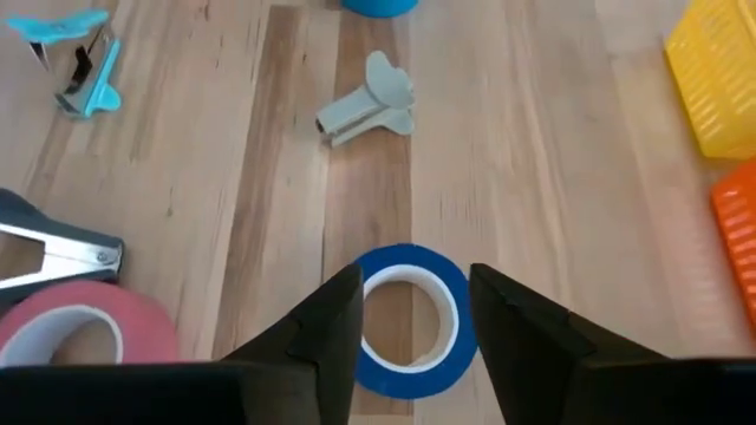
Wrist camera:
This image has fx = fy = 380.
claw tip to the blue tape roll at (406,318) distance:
0.075 m
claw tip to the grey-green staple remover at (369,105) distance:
0.113 m
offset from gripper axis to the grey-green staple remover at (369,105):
left: 0.020 m; up: 0.039 m
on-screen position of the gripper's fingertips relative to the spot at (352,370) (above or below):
above
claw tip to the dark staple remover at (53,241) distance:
0.158 m
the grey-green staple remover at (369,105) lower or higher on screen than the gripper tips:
higher
